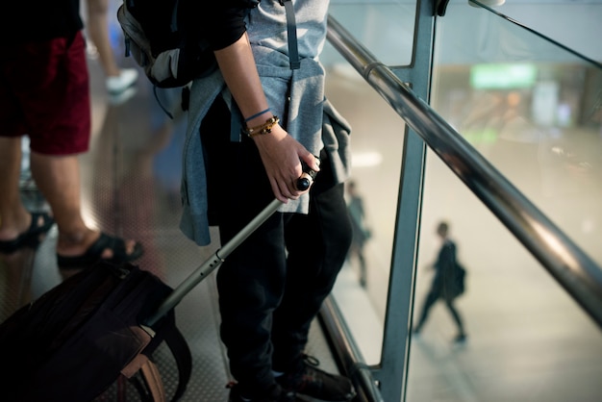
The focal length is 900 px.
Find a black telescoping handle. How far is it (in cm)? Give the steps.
Pixel: (222, 254)
Edges: (143, 325), (314, 171)
Size in pixels = sqrt((314 - 143)**2 + (325 - 171)**2) = 230 px
Real size ~ 47.3 cm
Distance = focal length * real size / size in pixels = 900 * 47.3 / 230 = 185.1 cm
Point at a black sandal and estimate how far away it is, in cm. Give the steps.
Pixel: (98, 253)
Edges: (57, 262), (141, 245)
Size in pixels = sqrt((141 - 57)**2 + (262 - 245)**2) = 86 px
Real size ~ 24.9 cm
Distance = focal length * real size / size in pixels = 900 * 24.9 / 86 = 260.6 cm
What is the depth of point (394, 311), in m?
2.005
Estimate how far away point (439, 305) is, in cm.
220.4
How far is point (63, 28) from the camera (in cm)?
235.3
